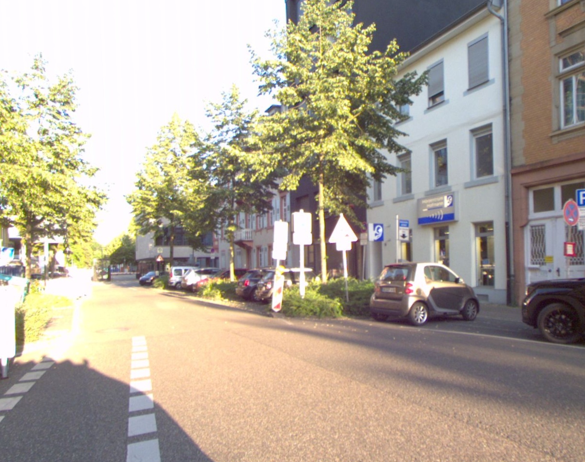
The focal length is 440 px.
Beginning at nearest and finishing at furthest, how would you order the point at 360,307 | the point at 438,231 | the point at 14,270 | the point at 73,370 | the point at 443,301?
the point at 73,370 < the point at 443,301 < the point at 360,307 < the point at 438,231 < the point at 14,270

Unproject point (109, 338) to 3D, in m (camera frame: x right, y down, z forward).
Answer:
(-4.40, 2.61, 10.69)

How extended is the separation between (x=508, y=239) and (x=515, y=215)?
801mm

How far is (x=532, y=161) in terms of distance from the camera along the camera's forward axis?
1368cm

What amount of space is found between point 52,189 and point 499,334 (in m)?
10.4

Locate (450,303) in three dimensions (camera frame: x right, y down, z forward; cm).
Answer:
(398, 183, 1073)

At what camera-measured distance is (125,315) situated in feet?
50.8

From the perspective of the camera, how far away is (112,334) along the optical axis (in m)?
11.2

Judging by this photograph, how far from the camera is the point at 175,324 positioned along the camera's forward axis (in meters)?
12.7

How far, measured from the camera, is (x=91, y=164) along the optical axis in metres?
20.2

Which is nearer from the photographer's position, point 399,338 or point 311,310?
point 399,338

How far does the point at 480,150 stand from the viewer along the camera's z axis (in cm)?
1590

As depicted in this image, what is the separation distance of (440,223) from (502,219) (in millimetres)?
2759

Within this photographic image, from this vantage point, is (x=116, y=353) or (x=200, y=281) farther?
(x=200, y=281)

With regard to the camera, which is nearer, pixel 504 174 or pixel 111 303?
pixel 504 174

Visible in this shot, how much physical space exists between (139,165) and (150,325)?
2688 centimetres

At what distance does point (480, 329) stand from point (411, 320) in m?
1.95

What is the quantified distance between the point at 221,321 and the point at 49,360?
5410mm

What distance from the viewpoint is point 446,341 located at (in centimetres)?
862

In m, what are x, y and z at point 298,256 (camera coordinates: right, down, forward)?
(0.45, 1.73, 29.07)

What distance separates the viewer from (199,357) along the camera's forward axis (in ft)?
25.3

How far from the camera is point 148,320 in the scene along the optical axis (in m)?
13.7

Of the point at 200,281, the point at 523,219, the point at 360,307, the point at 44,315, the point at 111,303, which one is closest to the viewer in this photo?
the point at 44,315
